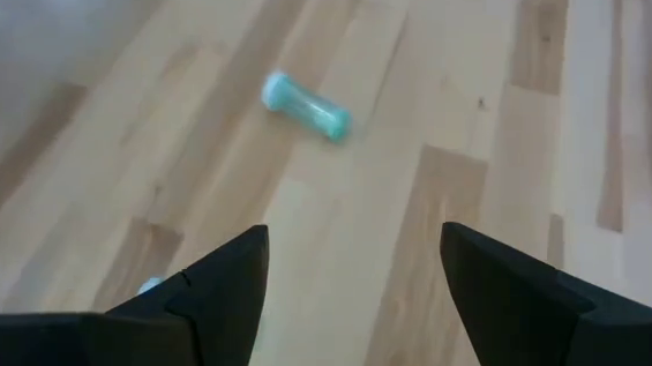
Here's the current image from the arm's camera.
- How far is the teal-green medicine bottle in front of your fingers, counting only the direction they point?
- 17.5 centimeters.
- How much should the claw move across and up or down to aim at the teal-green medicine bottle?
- 3.3 centimeters left, 1.5 centimeters up.
